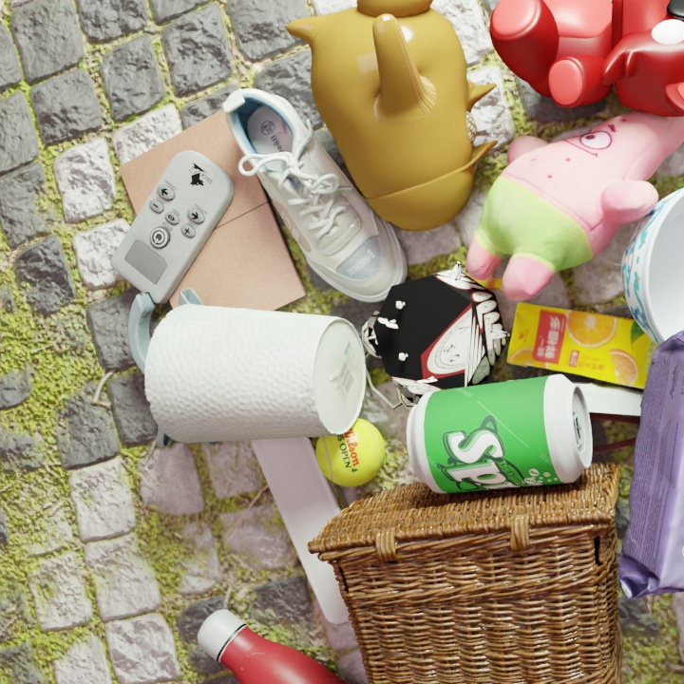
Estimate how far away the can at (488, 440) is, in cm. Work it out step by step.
Endpoints: (406, 441), (591, 426)
Physical span: about 15.5 cm
Apparent span = sqrt((591 - 406)^2 + (441 - 426)^2) = 186 px
Focal length: about 870 px
Distance = focal length * physical span / apparent span = 870 * 15.5 / 186 = 72.5 cm
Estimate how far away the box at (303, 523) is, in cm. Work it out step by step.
Endpoints: (269, 439), (347, 622)
Physical span: about 19.5 cm
Apparent span = sqrt((347 - 269)^2 + (622 - 439)^2) = 199 px
Distance = focal length * physical span / apparent span = 870 * 19.5 / 199 = 85.3 cm
